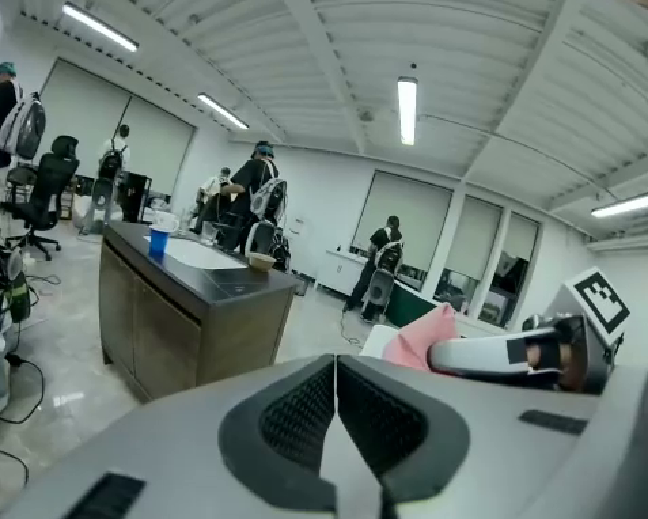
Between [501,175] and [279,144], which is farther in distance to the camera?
[279,144]

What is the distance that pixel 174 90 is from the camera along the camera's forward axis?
294.0 centimetres

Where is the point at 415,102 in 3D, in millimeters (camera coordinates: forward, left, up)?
(1709, -944, 1641)

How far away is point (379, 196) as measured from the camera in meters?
3.98

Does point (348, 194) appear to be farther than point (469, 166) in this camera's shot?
Yes

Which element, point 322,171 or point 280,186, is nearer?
point 280,186

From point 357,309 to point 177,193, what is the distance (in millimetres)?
4979

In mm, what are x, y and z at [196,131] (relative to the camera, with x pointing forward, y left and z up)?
(4044, 3133, 3123)

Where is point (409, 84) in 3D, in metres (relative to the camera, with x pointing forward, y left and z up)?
(1.498, -0.808, 1.665)

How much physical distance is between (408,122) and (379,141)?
1.42 meters

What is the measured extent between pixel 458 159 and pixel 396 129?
3.986 ft

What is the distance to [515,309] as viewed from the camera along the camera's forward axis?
2.98 m

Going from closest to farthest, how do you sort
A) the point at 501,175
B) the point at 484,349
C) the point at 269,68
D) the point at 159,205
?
the point at 484,349
the point at 269,68
the point at 501,175
the point at 159,205

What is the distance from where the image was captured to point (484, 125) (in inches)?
74.66

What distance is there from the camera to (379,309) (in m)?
2.98

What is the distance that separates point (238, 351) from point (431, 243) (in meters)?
3.88

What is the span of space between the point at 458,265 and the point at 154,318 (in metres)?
4.26

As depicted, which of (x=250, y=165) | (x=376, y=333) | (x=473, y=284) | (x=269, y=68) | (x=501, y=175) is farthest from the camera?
(x=473, y=284)

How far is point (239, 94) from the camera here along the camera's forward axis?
2.88 meters

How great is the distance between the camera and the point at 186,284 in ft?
1.50

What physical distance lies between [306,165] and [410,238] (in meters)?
2.81

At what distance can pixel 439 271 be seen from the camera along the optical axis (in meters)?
3.49

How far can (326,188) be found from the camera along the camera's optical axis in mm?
4278
